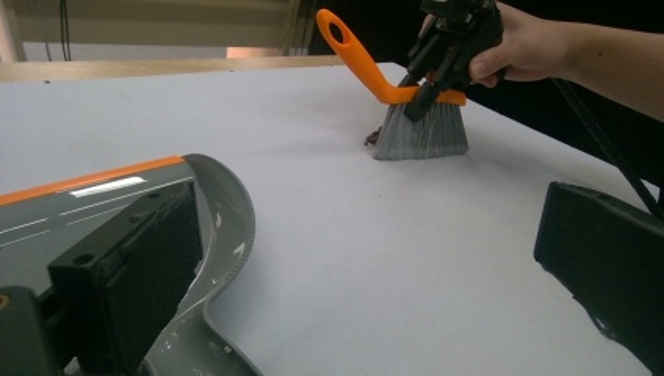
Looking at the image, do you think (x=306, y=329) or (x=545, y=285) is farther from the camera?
(x=545, y=285)

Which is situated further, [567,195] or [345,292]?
[345,292]

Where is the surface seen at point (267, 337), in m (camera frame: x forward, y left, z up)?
(0.171, 0.033, -0.075)

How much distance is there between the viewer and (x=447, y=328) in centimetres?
20.2

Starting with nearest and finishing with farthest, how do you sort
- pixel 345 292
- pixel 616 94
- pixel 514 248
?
1. pixel 345 292
2. pixel 514 248
3. pixel 616 94

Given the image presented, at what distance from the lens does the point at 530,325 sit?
0.221 m

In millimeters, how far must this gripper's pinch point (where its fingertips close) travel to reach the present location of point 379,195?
194

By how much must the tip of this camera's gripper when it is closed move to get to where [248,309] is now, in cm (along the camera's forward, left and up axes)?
(6.9, 5.4, -6.3)

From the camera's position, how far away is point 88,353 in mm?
57

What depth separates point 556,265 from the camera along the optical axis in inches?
3.37

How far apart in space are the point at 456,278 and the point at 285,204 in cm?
13.5

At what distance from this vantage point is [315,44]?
1.565m

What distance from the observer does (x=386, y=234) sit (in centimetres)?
26.0

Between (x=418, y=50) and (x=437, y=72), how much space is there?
0.044 m

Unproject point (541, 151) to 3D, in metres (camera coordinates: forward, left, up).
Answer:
(0.507, -0.314, 0.055)

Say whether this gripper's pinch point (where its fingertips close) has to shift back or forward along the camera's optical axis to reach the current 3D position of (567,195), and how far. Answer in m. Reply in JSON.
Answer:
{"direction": "back", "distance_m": 0.030}

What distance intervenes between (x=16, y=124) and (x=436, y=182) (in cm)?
35.9

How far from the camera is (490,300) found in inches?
9.07

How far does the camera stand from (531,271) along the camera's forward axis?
0.266 metres

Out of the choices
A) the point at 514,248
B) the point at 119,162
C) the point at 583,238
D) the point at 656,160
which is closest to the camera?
the point at 583,238

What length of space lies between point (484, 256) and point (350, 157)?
0.502 ft

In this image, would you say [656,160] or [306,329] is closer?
[306,329]

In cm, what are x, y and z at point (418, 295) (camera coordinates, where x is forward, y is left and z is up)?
(21.8, -5.6, -6.9)

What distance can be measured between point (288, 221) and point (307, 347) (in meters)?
0.094

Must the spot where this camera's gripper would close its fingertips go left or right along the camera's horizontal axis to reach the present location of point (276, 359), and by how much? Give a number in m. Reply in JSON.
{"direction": "left", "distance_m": 0.037}

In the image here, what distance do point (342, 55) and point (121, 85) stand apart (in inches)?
9.06

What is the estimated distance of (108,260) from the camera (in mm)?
56
